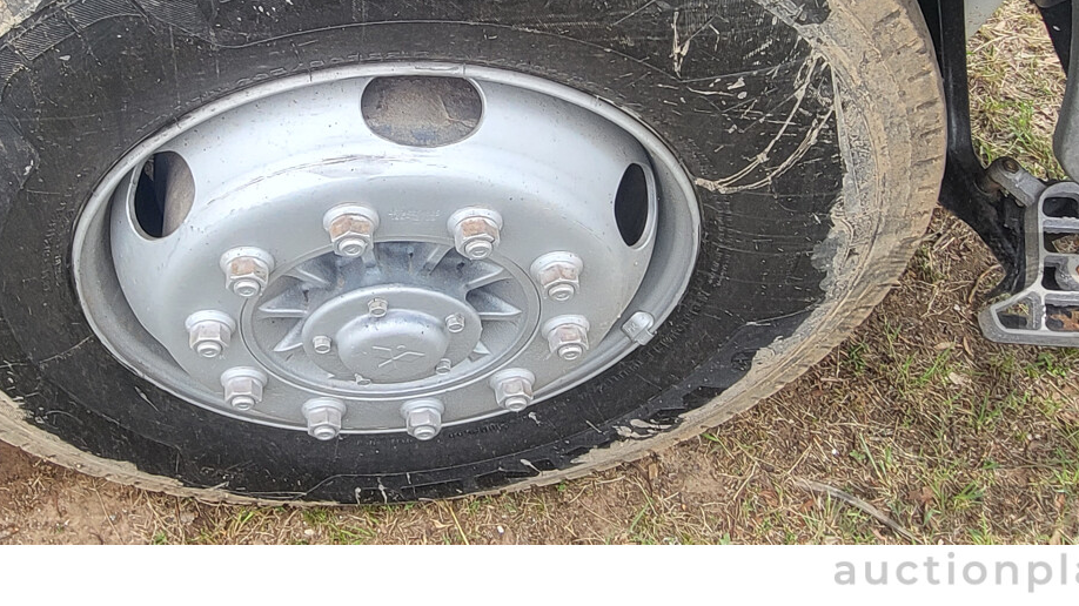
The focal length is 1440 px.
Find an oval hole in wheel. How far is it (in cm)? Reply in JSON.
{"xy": [421, 109], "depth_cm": 133.8}
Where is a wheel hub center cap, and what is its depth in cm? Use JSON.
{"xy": [393, 332], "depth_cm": 145.1}
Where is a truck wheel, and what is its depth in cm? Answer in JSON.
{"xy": [375, 101], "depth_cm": 133.4}
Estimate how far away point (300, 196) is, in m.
1.332
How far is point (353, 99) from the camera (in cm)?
132.1
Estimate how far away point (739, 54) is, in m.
1.271
